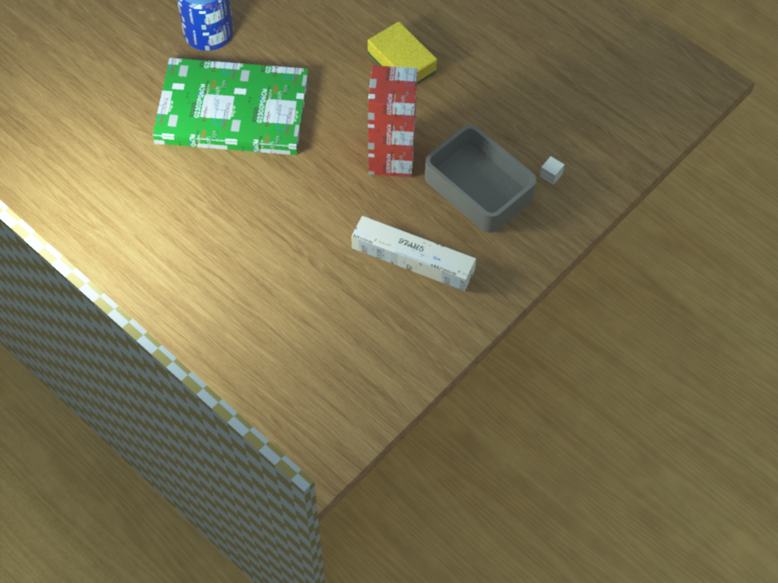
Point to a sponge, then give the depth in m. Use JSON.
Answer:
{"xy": [402, 51], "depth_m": 2.396}

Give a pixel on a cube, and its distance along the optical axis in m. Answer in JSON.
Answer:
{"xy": [551, 170], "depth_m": 2.285}

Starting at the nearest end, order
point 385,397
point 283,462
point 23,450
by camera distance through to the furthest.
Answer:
point 283,462 → point 385,397 → point 23,450

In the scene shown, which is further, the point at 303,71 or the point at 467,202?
the point at 303,71

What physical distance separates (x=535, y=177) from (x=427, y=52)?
32.0 centimetres

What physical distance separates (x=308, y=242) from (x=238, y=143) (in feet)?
0.723

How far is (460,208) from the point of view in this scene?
7.446 feet

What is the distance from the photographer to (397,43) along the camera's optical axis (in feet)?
7.887

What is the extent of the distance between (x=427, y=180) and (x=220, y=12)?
46.4cm

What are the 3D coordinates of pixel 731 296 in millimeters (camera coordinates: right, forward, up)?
(722, 2906, -10)

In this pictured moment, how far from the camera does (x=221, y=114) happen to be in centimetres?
234.0

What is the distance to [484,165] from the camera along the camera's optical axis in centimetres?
231.8

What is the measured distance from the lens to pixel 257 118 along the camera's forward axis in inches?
92.00

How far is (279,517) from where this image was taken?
2.061 metres

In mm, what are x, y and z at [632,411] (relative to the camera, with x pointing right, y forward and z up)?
(490, 2773, -241)

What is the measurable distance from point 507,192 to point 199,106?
54.4 cm

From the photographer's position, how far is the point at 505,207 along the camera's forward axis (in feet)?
7.290

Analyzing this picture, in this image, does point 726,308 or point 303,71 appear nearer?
point 303,71

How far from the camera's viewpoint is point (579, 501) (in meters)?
2.677
